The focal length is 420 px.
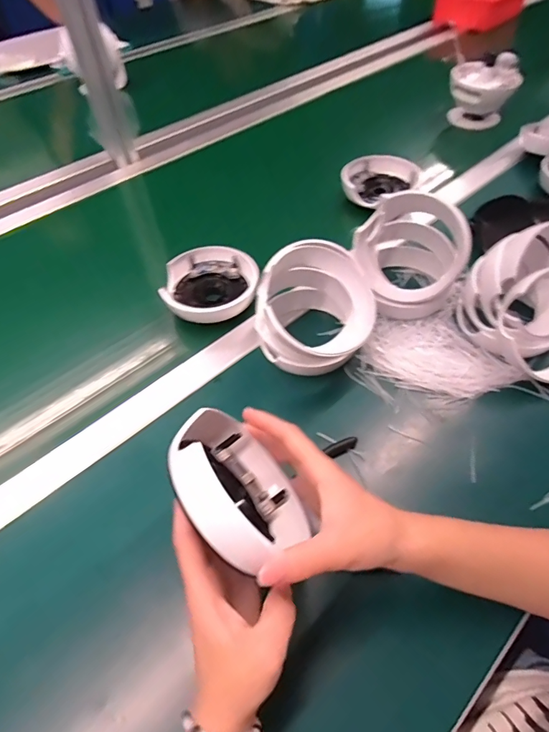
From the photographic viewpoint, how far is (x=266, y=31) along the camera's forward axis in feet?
5.358

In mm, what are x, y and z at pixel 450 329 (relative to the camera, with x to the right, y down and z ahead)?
(209, -43, 504)

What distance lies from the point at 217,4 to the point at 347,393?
182.4cm

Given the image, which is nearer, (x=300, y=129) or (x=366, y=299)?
(x=366, y=299)

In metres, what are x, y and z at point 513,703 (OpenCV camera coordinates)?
(0.229, 0.323, 0.406)

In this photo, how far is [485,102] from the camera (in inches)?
30.61

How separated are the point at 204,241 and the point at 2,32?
29.98 inches

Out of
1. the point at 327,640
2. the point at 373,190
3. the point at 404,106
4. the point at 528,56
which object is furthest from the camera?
the point at 528,56

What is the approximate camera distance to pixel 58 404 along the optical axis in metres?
0.461

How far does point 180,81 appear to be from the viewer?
2.032 meters

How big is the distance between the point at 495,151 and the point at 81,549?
3.023 ft

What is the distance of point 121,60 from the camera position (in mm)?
958

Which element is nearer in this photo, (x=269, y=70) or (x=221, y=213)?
(x=221, y=213)

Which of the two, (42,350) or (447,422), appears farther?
(42,350)

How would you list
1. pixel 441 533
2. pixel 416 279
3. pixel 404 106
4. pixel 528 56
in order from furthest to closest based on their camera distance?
1. pixel 528 56
2. pixel 404 106
3. pixel 416 279
4. pixel 441 533

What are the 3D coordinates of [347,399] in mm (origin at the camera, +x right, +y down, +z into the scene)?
(78, 36, 455)

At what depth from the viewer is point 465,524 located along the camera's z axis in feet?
0.958

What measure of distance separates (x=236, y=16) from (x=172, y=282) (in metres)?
1.639

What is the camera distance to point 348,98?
107.6 centimetres

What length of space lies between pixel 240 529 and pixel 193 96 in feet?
7.783

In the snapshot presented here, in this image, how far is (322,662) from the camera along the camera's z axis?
0.407 metres

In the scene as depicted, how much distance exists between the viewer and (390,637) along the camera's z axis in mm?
420

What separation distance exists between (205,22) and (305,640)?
6.869 feet
